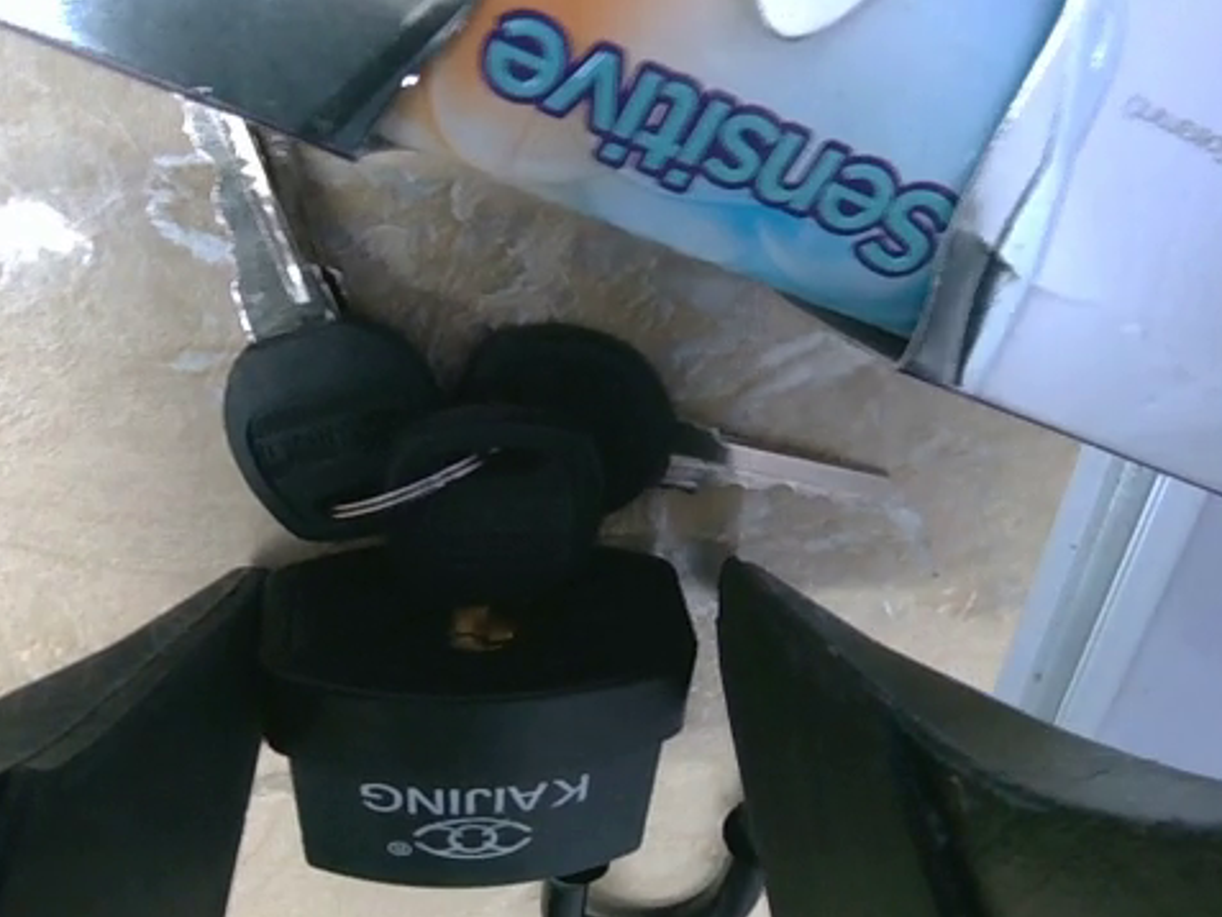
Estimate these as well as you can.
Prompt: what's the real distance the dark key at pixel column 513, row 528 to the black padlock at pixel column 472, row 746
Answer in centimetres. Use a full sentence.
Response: Going straight from the dark key at pixel column 513, row 528 to the black padlock at pixel column 472, row 746 covers 3.0 cm.

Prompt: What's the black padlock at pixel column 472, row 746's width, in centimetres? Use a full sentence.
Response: To fit around the black padlock at pixel column 472, row 746, the fingers should spread 5.6 cm.

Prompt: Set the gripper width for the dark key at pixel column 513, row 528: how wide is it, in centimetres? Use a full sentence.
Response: To fit around the dark key at pixel column 513, row 528, the fingers should spread 2.3 cm.

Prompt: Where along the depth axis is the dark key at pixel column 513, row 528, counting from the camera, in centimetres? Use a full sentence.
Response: The dark key at pixel column 513, row 528 appears at a camera distance of 12.3 cm.

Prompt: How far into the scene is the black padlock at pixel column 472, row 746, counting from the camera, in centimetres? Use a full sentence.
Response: The z-distance from the camera to the black padlock at pixel column 472, row 746 is 13.1 cm.

